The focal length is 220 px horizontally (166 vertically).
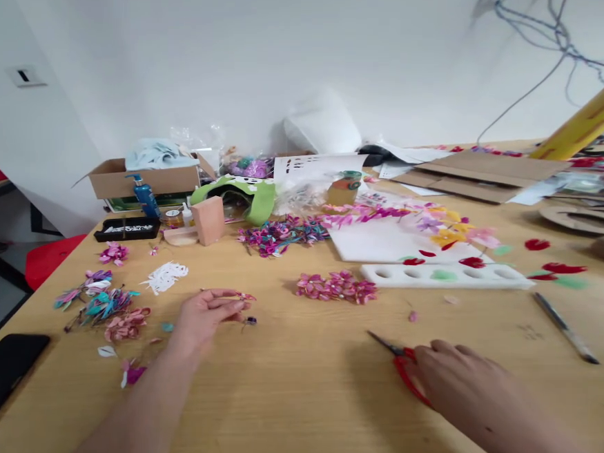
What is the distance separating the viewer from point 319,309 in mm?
414

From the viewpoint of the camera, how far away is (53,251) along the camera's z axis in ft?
2.242

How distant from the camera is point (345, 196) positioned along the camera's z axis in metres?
0.696

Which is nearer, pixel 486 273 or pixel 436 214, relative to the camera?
pixel 486 273

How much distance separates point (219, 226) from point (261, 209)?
12.2 centimetres

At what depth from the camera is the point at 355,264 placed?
531mm

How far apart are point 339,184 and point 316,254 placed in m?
0.278

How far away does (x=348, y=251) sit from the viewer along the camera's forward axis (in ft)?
1.787

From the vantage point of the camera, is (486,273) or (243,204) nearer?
(486,273)

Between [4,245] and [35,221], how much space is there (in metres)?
0.957

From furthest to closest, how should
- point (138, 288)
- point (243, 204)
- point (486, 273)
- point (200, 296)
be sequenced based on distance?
point (243, 204)
point (486, 273)
point (138, 288)
point (200, 296)

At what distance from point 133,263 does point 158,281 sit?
4.03 inches

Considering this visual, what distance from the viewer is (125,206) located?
0.580 metres

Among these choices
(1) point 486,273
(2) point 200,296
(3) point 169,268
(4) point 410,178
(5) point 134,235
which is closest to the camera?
(2) point 200,296

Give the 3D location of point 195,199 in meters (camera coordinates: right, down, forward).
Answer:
(-0.269, -0.096, 0.515)

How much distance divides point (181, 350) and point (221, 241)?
13.11 inches

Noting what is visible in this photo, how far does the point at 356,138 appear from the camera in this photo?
3.903 ft

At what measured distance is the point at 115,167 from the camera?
575 millimetres

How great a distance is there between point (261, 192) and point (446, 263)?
0.424 metres

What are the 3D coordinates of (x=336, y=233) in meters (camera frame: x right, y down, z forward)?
(0.075, 0.021, 0.604)

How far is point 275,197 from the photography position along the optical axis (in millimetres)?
601

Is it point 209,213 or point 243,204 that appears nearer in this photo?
point 209,213

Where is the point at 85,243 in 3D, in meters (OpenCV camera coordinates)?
(-0.569, 0.068, 0.431)
